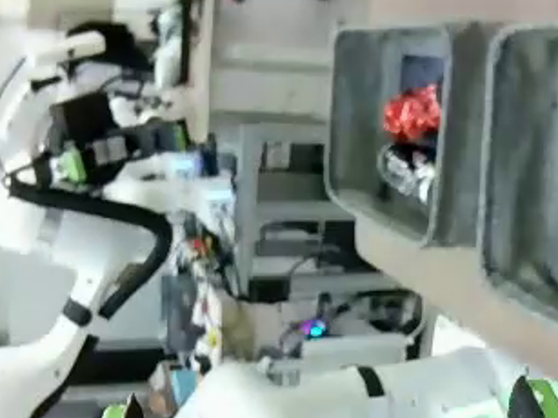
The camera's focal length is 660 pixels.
how far away is the spot at x=202, y=180 from the camera in this shot
A. 429 cm B. 814 cm C. 226 cm D. 119 cm
C. 226 cm
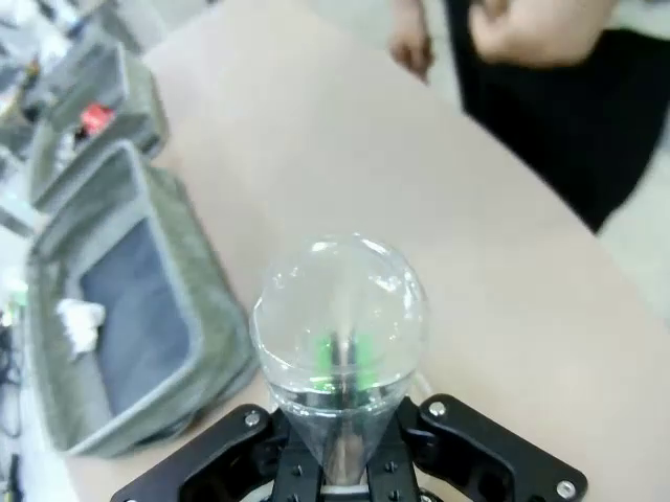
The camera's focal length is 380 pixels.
how far away is the spot at x=499, y=276 from the camera in this shot
A. 55 cm B. 14 cm C. 7 cm D. 27 cm
D. 27 cm
